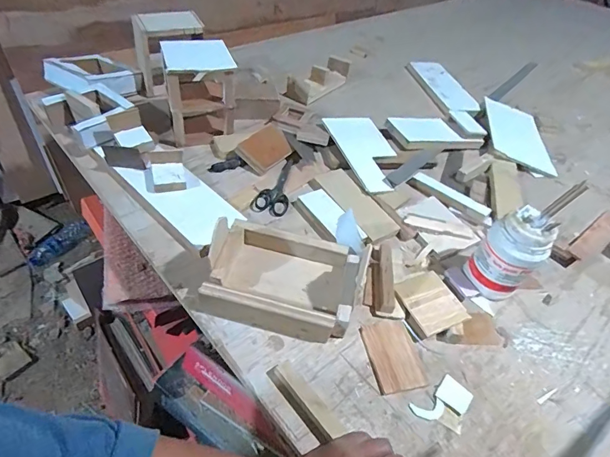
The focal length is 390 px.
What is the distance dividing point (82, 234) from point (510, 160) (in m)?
1.477

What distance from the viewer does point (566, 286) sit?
2.085 feet

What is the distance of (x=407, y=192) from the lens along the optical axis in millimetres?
723

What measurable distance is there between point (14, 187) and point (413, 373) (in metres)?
1.706

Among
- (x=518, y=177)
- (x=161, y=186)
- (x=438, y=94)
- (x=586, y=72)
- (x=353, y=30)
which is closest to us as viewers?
(x=161, y=186)

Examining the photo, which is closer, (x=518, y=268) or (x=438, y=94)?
(x=518, y=268)

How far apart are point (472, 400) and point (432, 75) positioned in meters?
0.884

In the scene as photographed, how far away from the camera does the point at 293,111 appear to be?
0.876m

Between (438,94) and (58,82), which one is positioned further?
(438,94)

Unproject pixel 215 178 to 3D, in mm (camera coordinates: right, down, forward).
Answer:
(-167, -93, 715)

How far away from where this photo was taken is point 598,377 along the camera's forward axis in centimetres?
52.7

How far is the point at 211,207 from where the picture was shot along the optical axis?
63.7 cm

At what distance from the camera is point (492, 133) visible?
35.18 inches

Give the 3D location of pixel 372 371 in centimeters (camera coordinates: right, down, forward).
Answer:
(8.3, 17.9, 49.2)

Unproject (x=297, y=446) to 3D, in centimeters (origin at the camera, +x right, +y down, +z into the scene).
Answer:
(-0.9, 24.0, 42.9)

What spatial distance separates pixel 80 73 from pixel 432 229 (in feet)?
2.494

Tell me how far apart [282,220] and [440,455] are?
1.286ft

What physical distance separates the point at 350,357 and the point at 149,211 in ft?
1.285

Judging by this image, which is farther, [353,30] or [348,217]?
[353,30]

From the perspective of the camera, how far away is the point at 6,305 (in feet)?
4.269

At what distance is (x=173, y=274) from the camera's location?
1.833 feet

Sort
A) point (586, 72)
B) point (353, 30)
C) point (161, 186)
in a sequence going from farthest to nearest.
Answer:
point (586, 72) → point (353, 30) → point (161, 186)

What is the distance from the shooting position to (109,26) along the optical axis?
131.6 centimetres
